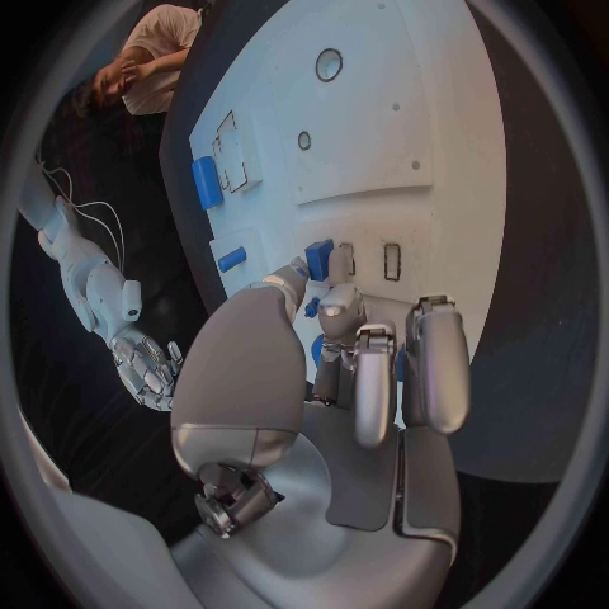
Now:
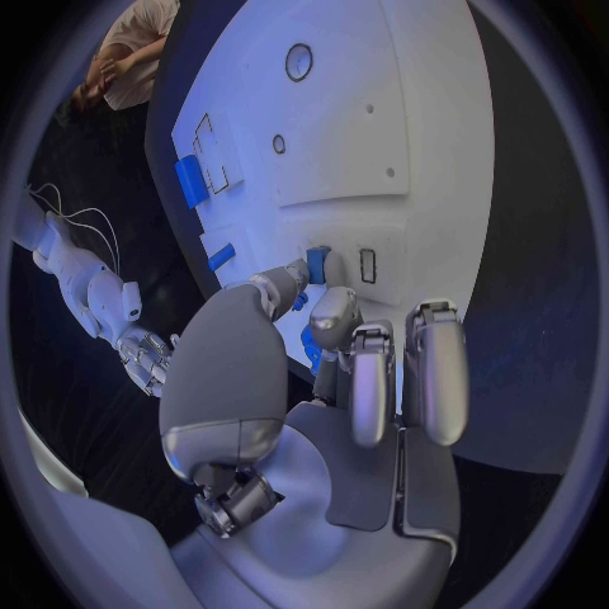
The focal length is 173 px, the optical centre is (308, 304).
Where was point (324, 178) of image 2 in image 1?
[349, 172]
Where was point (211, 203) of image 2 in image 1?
[224, 206]
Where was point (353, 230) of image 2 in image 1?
[377, 224]
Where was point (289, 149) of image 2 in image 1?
[314, 145]
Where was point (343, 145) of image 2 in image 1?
[369, 140]
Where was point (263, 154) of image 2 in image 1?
[286, 151]
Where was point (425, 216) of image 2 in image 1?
[448, 208]
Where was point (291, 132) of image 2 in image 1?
[317, 129]
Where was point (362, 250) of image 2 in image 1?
[386, 245]
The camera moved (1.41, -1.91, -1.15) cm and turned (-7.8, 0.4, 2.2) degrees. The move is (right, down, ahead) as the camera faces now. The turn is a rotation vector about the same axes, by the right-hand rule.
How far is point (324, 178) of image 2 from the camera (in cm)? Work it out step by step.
In image 1: (349, 172)
Lens distortion: too large to triangulate
Estimated depth ≈ 10.5 cm
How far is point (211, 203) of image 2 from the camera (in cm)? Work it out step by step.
In image 1: (224, 206)
Lens distortion: too large to triangulate
Estimated depth ≈ 21.6 cm
